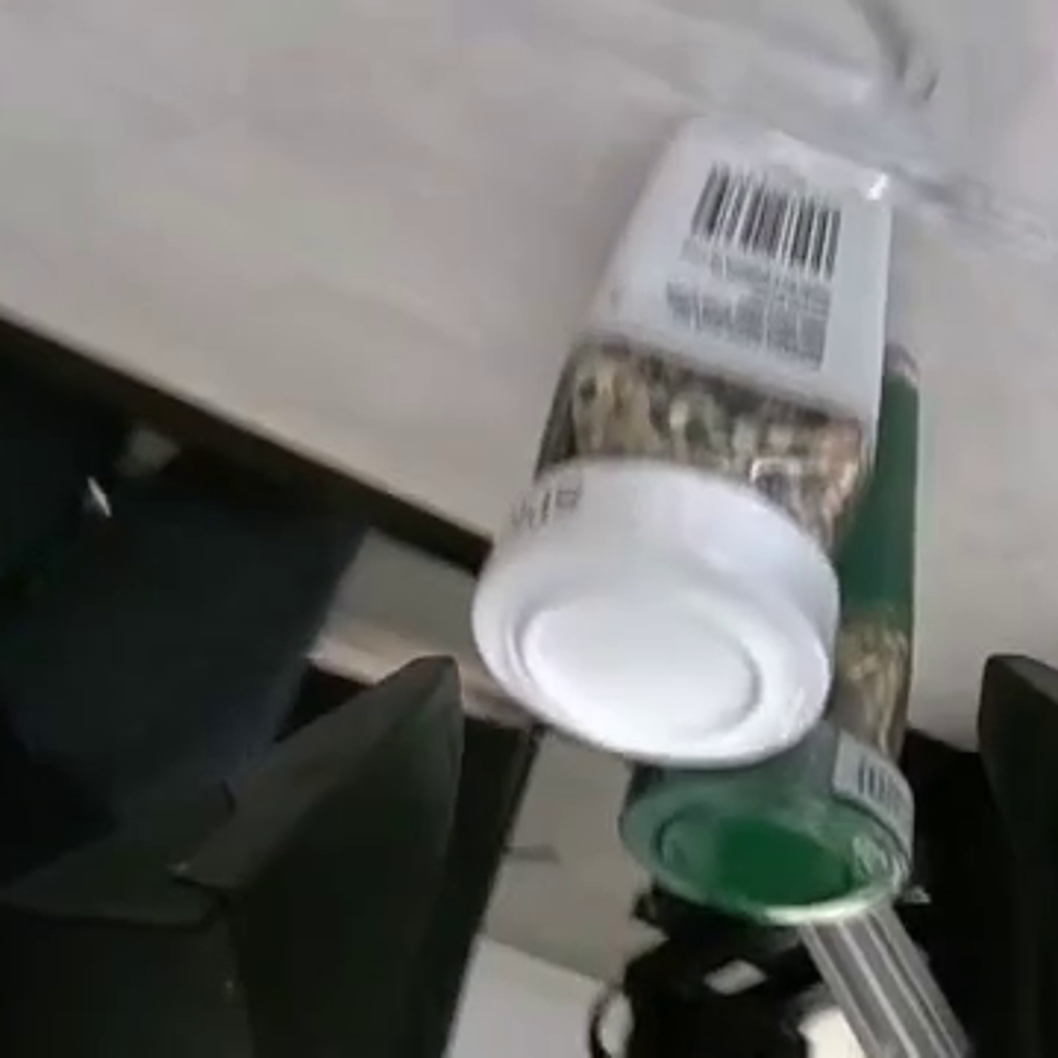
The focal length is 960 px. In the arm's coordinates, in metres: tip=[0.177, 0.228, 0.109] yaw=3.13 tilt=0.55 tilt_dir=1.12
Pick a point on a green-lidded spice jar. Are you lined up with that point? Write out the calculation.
Green-lidded spice jar: pixel (771, 839)
Going straight down, the gripper lands at: (739, 613)
Gap right in the picture ~ 0.011 m
Gap up in the picture ~ -0.051 m
Picture right, in the arm's axes = (cos(yaw), sin(yaw)) = (cos(3.13), sin(3.13)) = (-1.000, 0.012)
Picture up, in the arm's axes = (-sin(yaw), cos(yaw)) = (-0.012, -1.000)
Move = gap right * picture right + gap up * picture up = 0.011 * (-1.000, 0.012) + (-0.051) * (-0.012, -1.000) = (-0.010, 0.051) m
New position = tip + move = (0.177, 0.228) + (-0.010, 0.051) = (0.167, 0.279) m
Distance to move = sqrt((-0.010)**2 + 0.051**2) = 0.052 m
Lined up (within 0.02 m)? 0.052 >= 0.02, so no
